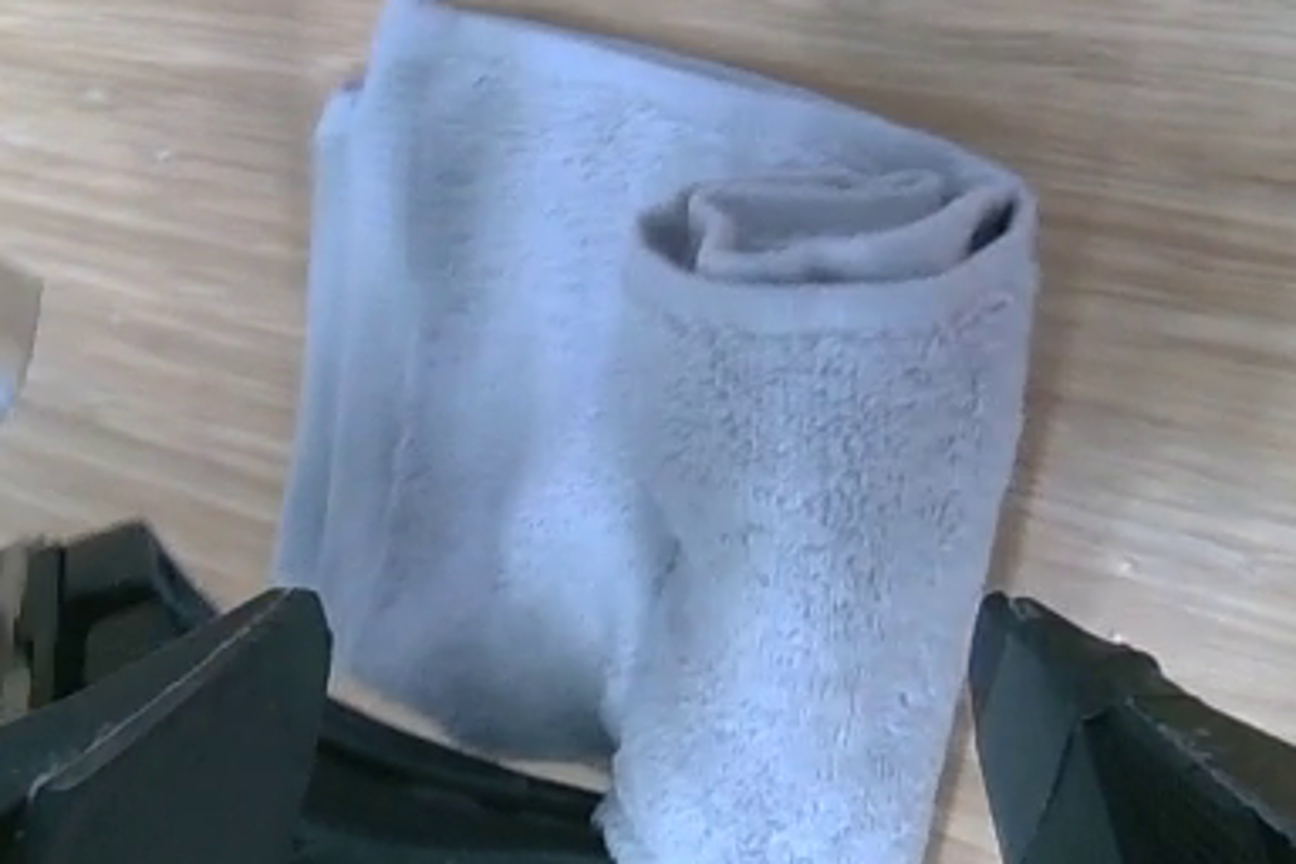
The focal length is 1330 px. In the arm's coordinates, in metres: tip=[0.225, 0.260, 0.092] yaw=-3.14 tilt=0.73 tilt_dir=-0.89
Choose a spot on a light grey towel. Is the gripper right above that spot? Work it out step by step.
Light grey towel: at (673, 329)
Spot straight below the gripper: (786, 515)
Offset right in the picture ≈ -0.018 m
Offset up in the picture ≈ 0.024 m
Picture right, in the arm's axes = (cos(yaw), sin(yaw)) = (cos(-3.14), sin(-3.14)) = (-1.000, -0.002)
Picture up, in the arm's axes = (-sin(yaw), cos(yaw)) = (0.002, -1.000)
Move = offset right * picture right + offset up * picture up = -0.018 * (-1.000, -0.002) + 0.024 * (0.002, -1.000) = (0.018, -0.024) m
Target = tip + move = (0.225, 0.260) + (0.018, -0.024) = (0.243, 0.236) m
Distance to move = sqrt(0.018^2 + (-0.024)^2) = 0.030 m
Lined up (within 0.02 m)? 0.030 >= 0.02, so no
